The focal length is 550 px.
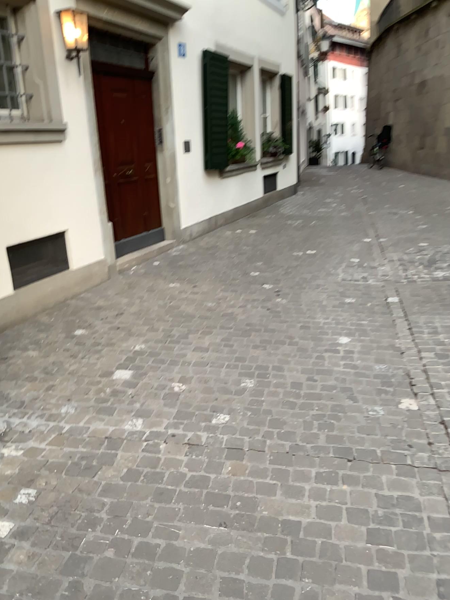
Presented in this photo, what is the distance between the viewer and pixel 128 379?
333 cm

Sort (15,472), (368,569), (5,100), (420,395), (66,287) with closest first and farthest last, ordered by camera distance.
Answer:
(368,569) → (15,472) → (420,395) → (5,100) → (66,287)

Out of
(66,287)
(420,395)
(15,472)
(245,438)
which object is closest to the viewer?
(15,472)

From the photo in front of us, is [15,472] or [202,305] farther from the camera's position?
[202,305]

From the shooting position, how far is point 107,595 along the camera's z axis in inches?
71.3

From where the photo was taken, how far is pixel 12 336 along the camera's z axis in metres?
4.03

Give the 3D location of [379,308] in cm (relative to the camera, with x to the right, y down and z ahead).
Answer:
(127, 7, 451)

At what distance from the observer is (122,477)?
2.42 metres

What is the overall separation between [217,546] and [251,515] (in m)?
0.21

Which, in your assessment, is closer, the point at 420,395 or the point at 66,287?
the point at 420,395

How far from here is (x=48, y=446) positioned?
265 centimetres

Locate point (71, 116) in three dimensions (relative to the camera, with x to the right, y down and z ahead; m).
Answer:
(-1.40, -1.68, 4.96)

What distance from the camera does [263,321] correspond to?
424 cm

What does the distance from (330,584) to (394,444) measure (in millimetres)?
955

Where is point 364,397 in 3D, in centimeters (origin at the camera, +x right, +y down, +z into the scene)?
(78, 55, 306)

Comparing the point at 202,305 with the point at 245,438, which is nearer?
the point at 245,438

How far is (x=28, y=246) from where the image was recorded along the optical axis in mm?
4376

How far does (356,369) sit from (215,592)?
1885mm

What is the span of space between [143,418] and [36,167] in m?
2.55

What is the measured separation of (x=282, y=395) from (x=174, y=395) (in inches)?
24.3

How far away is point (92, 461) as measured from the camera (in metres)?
2.53

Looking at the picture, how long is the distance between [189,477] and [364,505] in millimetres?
745

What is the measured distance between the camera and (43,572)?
1.92 m
